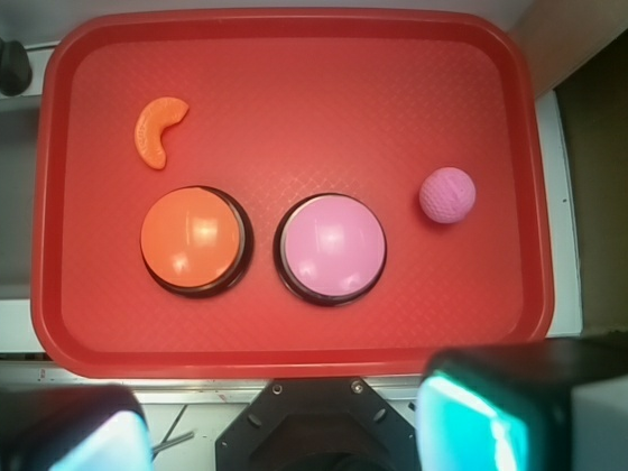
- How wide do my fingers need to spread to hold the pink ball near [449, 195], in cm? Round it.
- 4 cm
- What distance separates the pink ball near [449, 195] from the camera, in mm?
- 262 mm
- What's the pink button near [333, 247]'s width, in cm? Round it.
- 8 cm
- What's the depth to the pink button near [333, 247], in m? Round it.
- 0.27 m
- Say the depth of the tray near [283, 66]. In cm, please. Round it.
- 31 cm
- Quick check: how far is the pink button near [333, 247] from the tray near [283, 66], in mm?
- 169 mm
